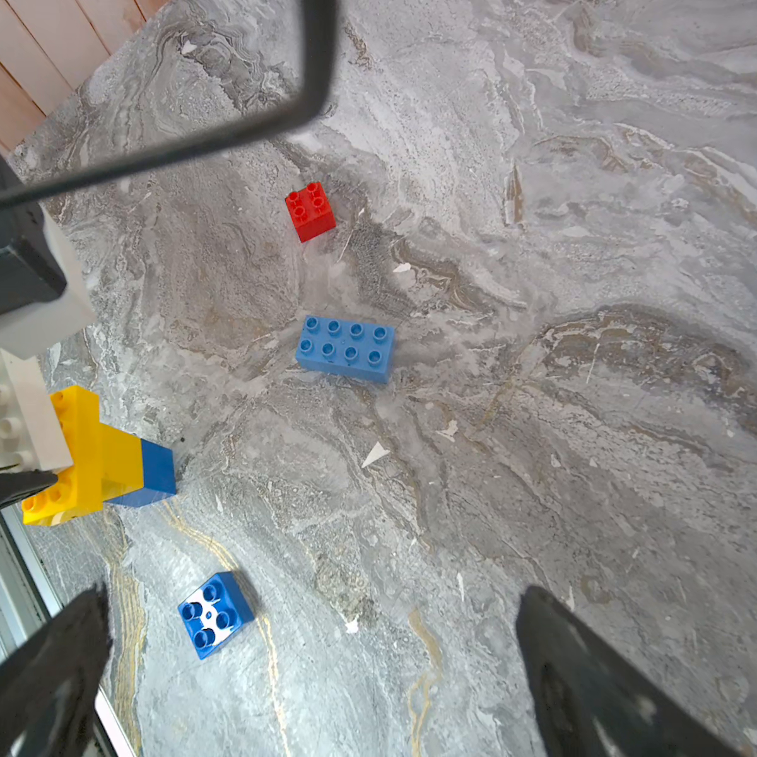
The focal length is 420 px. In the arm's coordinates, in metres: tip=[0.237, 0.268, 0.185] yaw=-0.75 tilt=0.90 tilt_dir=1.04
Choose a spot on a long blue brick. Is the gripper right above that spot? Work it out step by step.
Long blue brick: pixel (346, 349)
Spot straight below the gripper: (394, 588)
Offset right in the image ≈ -0.021 m
Offset up in the image ≈ 0.139 m
Image right, in the arm's axes = (cos(yaw), sin(yaw)) = (cos(-0.75), sin(-0.75)) = (0.732, -0.682)
Image up, in the arm's axes = (-sin(yaw), cos(yaw)) = (0.682, 0.732)
Move = offset right * image right + offset up * image up = -0.021 * (0.732, -0.682) + 0.139 * (0.682, 0.732) = (0.079, 0.116) m
Goal = tip + move = (0.237, 0.268) + (0.079, 0.116) = (0.316, 0.384) m
Distance to move = sqrt(0.079^2 + 0.116^2) = 0.140 m
Lined up (within 0.02 m)? 0.140 >= 0.02, so no
